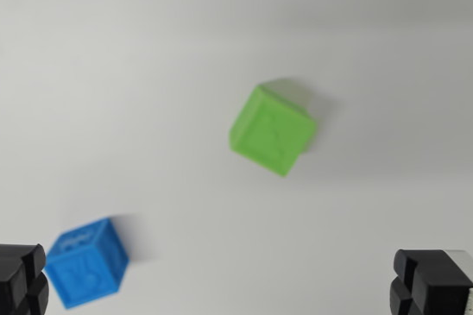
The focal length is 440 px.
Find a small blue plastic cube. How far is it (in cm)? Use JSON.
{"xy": [85, 262], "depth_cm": 40.0}
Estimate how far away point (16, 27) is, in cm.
39.2
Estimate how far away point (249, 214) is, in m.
0.444
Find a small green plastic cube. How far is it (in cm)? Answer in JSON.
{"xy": [272, 129], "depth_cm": 36.4}
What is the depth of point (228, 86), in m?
0.408
